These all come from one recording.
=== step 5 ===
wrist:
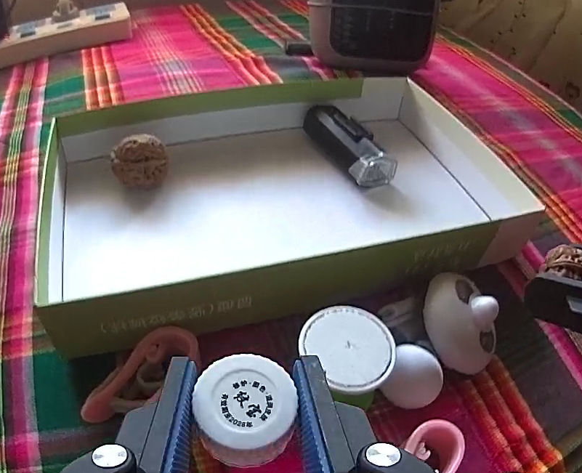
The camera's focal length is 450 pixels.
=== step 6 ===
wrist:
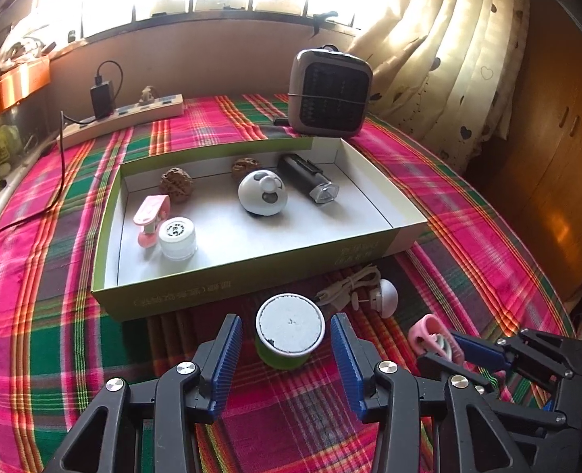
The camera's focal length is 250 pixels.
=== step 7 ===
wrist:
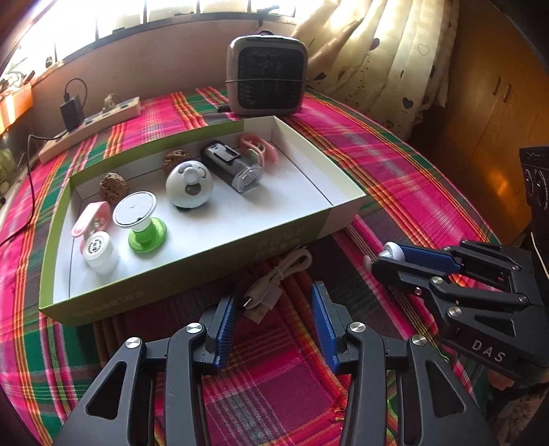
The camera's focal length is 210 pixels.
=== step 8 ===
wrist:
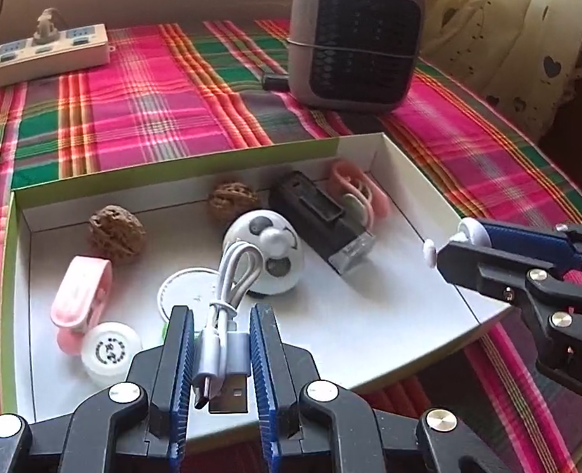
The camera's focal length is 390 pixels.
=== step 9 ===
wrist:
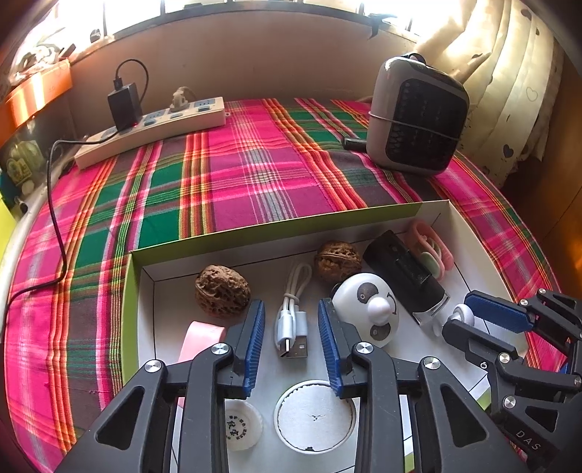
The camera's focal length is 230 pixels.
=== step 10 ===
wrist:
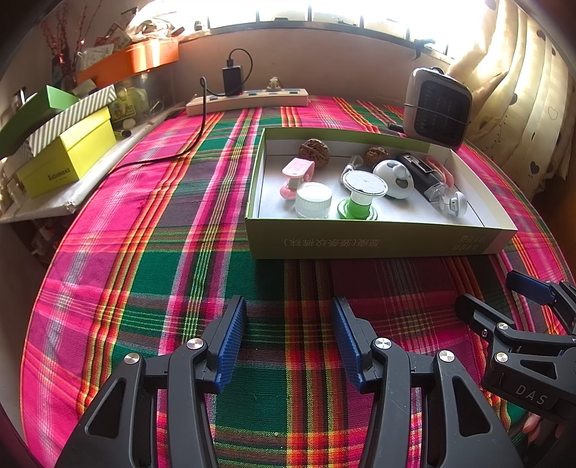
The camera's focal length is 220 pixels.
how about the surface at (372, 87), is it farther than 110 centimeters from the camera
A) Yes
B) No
B
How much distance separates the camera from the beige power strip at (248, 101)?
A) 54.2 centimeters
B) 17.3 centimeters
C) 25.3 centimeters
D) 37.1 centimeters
D
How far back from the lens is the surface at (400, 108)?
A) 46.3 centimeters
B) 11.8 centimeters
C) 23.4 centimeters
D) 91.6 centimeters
A
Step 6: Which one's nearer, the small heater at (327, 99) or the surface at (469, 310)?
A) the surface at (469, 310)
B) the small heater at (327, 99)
A
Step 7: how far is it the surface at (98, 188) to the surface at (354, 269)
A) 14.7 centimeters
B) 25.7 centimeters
B
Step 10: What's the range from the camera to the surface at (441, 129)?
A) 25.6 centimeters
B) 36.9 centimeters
A
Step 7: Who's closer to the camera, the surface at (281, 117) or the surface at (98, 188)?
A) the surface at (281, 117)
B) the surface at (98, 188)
B
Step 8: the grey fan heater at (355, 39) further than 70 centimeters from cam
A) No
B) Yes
A
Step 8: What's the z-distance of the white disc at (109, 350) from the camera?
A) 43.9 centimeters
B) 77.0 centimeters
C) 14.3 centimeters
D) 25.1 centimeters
C
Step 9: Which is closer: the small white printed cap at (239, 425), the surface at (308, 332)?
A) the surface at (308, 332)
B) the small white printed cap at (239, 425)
B
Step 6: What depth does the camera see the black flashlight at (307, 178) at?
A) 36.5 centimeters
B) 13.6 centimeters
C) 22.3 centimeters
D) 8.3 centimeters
C
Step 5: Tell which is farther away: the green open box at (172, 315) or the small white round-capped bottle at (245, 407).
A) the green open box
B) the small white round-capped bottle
A
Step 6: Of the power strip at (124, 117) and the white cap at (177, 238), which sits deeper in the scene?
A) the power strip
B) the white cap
A
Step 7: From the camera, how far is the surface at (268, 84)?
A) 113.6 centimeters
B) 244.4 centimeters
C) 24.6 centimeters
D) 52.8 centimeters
C
